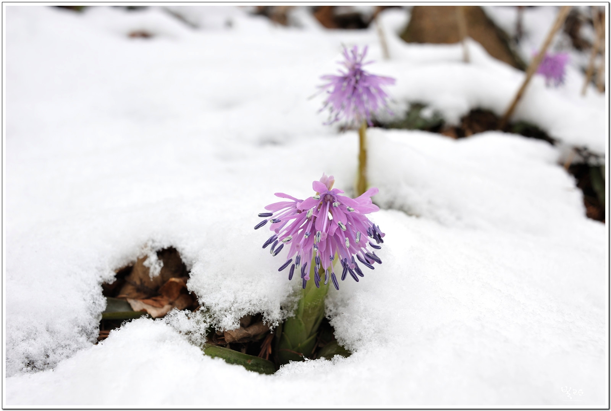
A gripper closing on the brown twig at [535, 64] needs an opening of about 0.5 centimetres.
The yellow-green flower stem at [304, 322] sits 13.6 centimetres from the camera.
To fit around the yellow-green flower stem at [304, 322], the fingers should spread 1.0 centimetres.
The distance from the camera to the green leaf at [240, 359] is 13.4 centimetres.
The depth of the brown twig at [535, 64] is 27.2 centimetres.
